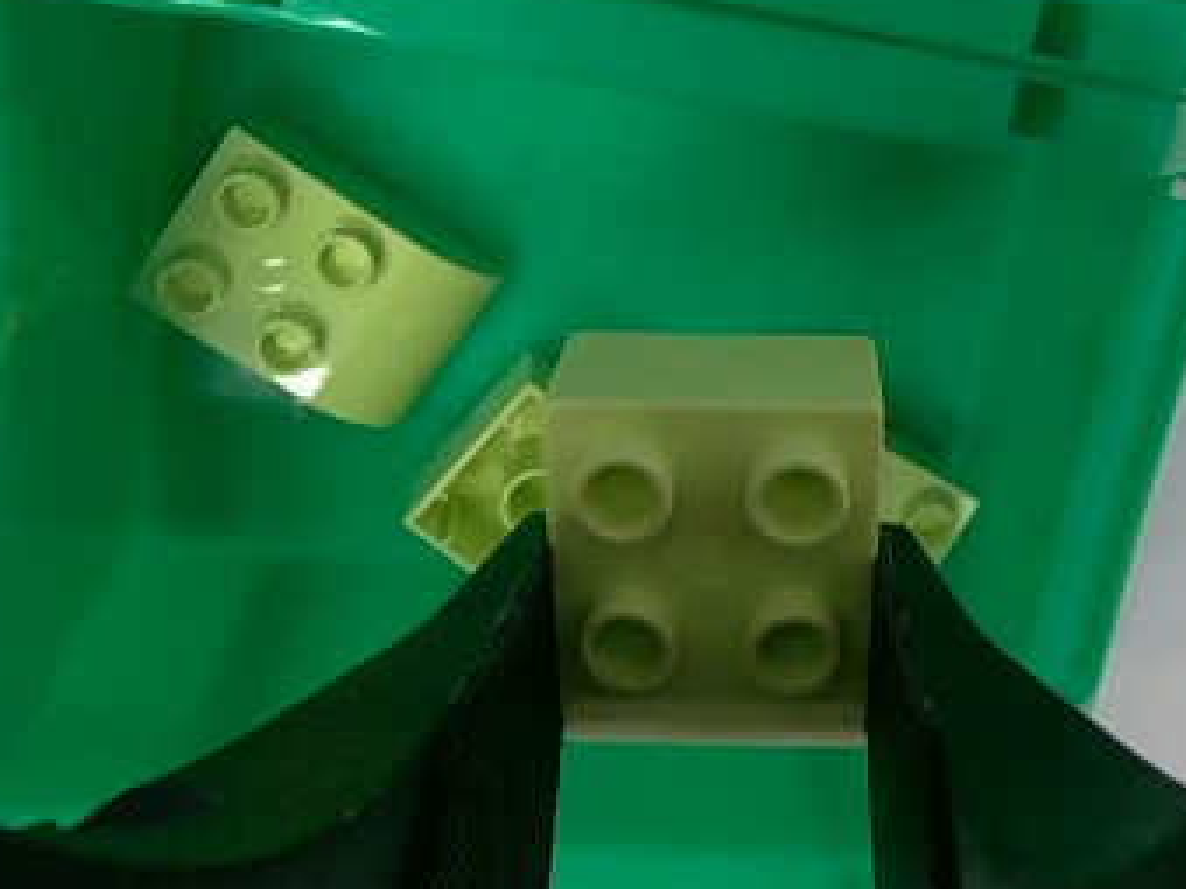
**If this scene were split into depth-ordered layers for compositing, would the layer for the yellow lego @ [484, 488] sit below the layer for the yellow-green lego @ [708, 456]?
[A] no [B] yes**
[B]

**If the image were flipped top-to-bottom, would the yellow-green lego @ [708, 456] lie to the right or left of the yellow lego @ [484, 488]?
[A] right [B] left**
[A]

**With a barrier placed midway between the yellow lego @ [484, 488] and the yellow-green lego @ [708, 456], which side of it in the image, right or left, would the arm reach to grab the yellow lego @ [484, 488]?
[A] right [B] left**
[B]

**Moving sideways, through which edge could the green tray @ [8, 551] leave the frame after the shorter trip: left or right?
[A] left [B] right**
[A]

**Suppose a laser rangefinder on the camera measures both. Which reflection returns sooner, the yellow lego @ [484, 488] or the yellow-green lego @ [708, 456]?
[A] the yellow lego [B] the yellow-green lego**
[B]

